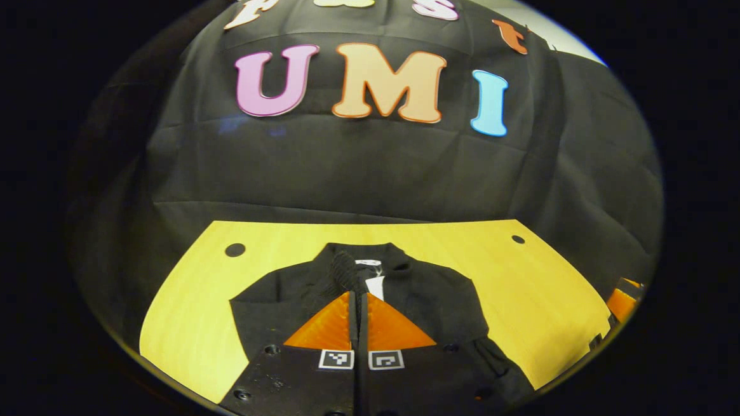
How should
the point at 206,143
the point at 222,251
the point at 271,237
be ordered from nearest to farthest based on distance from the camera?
the point at 222,251
the point at 271,237
the point at 206,143

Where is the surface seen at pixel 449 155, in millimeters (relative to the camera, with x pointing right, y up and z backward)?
(263, 194, -606)

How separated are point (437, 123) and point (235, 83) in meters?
0.705

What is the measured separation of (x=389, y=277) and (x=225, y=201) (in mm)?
651

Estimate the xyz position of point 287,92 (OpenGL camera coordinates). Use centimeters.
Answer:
(-25.2, 40.9, -48.8)

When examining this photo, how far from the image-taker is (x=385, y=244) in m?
0.462

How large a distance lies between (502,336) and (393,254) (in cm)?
30.0

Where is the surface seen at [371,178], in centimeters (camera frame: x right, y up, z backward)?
(0.6, 10.8, -63.4)

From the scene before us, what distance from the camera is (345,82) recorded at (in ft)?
1.599

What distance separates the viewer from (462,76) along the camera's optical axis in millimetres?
474

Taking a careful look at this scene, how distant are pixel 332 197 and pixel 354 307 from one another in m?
0.563

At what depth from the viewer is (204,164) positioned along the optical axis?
53.5 centimetres

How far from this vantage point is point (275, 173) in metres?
0.599

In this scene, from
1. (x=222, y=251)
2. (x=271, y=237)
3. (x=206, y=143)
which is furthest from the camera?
(x=206, y=143)

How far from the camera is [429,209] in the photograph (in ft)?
2.275

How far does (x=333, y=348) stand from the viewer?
0.235 feet

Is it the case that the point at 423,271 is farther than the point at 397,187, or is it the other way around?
the point at 397,187

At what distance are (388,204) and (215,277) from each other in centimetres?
56.2

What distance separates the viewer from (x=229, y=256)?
35.4cm

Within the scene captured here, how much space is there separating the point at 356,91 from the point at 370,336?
0.630 meters

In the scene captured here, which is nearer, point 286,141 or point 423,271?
point 423,271

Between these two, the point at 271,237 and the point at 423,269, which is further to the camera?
the point at 271,237

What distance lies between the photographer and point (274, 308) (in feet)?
0.822
